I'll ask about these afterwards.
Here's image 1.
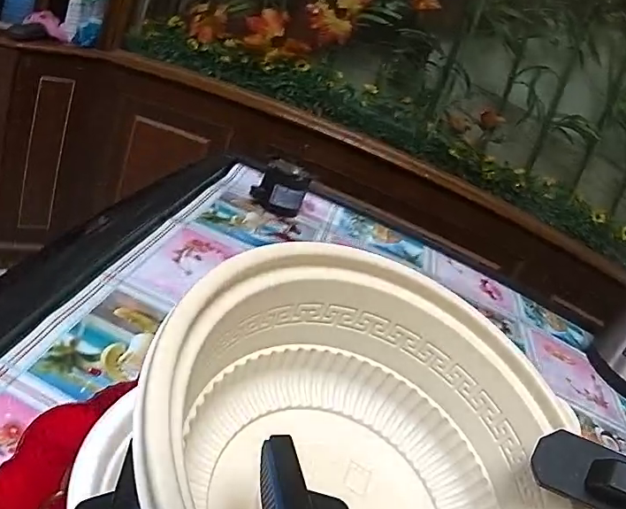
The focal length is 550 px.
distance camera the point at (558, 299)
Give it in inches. 57
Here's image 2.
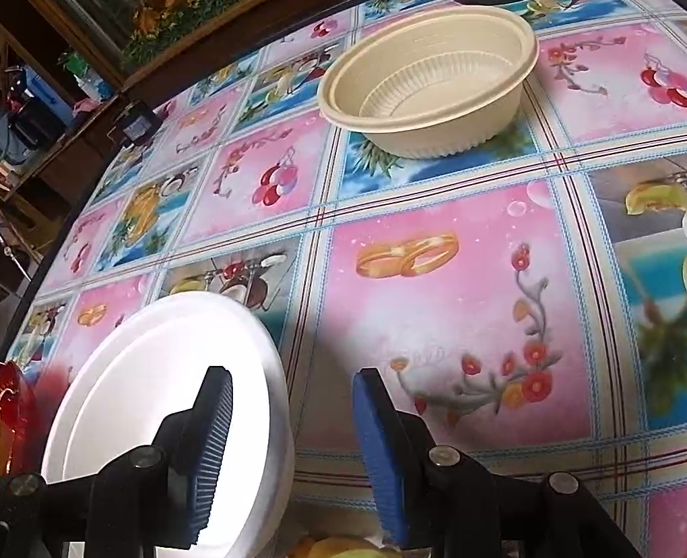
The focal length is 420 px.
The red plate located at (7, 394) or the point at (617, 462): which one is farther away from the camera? red plate located at (7, 394)
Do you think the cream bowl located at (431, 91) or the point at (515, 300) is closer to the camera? point at (515, 300)
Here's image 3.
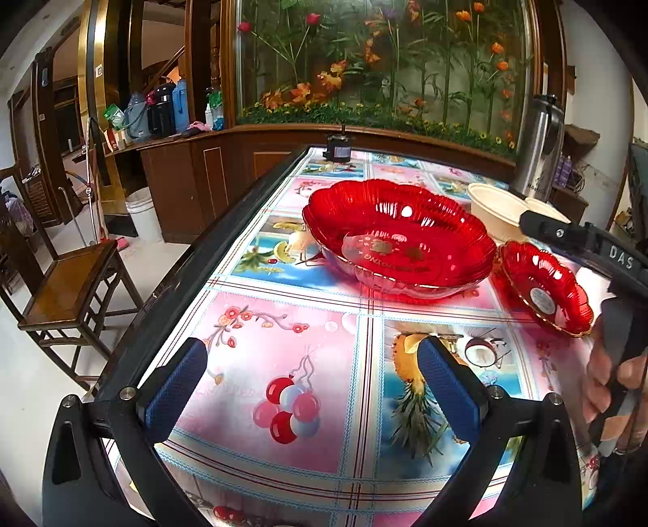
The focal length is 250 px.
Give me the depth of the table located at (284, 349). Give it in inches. 7
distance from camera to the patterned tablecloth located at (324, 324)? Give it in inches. 8
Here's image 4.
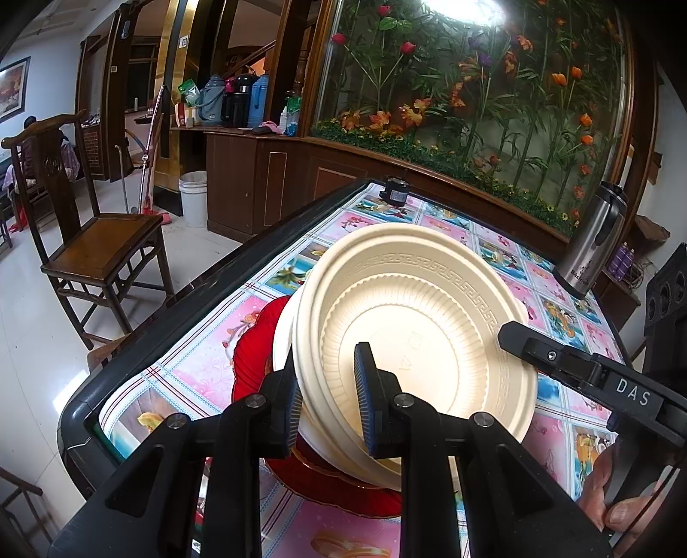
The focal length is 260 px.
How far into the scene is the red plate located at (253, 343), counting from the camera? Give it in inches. 7
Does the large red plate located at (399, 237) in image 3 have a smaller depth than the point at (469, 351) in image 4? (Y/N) N
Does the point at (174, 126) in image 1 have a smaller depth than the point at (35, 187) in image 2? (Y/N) Y
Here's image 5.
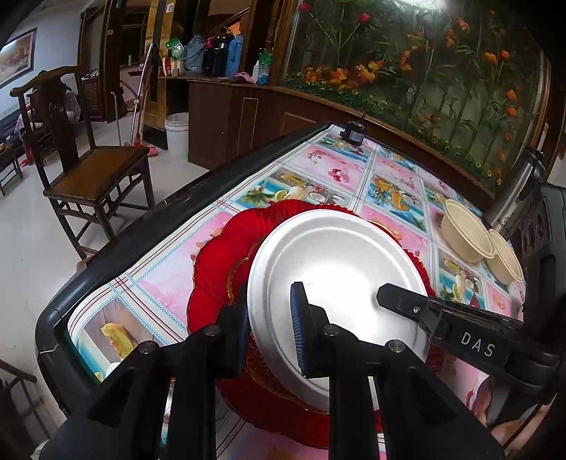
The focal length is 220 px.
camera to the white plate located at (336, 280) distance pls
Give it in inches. 6
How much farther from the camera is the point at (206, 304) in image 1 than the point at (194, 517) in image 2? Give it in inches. 2
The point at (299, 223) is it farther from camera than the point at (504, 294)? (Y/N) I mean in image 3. Y
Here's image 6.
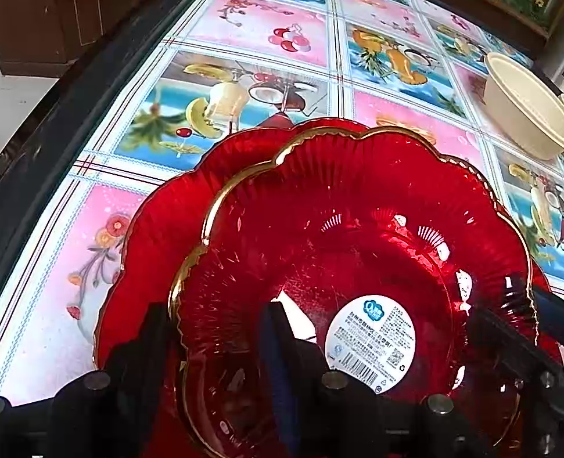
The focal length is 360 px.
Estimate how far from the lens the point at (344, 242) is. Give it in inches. 6
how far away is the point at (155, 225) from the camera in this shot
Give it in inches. 5
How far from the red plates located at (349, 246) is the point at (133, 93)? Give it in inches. 7
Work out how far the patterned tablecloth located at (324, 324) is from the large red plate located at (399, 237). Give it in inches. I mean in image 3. 6
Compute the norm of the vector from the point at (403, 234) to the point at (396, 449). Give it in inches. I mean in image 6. 5
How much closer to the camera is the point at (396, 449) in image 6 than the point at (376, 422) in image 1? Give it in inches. 4
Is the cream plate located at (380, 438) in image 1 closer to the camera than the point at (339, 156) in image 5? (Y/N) Y
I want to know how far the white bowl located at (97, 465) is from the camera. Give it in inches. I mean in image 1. 5
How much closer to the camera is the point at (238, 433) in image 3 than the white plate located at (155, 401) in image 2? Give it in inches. 3
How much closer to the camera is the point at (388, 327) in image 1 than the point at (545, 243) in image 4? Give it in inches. 35
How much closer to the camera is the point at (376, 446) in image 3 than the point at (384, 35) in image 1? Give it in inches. 49
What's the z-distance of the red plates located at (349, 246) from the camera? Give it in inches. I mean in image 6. 6
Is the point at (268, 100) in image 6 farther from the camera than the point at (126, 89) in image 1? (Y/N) N
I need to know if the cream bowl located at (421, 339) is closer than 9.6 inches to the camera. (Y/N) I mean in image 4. Y
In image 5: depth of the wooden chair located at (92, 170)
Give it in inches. 27
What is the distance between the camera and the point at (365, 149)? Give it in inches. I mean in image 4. 50
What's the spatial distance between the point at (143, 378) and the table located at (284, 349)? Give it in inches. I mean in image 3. 4
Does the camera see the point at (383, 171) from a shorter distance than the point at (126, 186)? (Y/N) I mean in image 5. Y
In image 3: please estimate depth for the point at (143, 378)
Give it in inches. 5
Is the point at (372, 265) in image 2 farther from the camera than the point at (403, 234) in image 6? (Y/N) Y
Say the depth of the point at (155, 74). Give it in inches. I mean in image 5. 55
